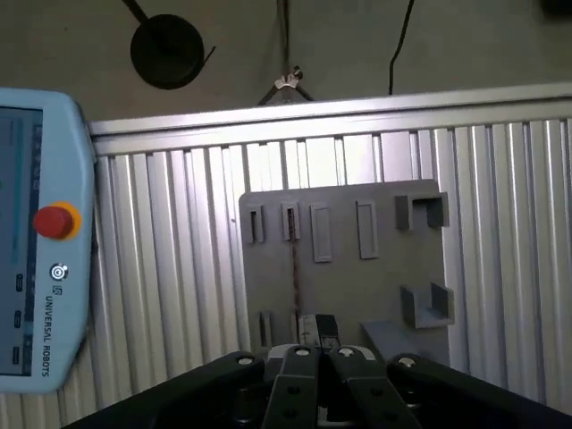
[request] Estimate the camera's range to the blue-grey teach pendant at (40,268).
[reply] 13.2 in
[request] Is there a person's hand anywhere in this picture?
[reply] No, none is visible.
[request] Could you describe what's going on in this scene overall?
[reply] A black gripper reaches in from the bottom over a grey plate with raised slots and brackets, which rests on a ridged metal table. A Universal Robots control panel sits at the left, and the floor with a dark round base and some cables shows beyond the table.
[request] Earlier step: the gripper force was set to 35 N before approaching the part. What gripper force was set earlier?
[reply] The gripper force was set to 35 N.
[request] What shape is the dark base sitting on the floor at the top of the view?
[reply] It is round and flat, like a disc.
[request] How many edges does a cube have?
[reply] A cube has twelve edges.
[request] Determine whether the grey tray at (375,287) is located at a distance greater than 6.4 in from the camera. (yes/no)
[reply] Yes
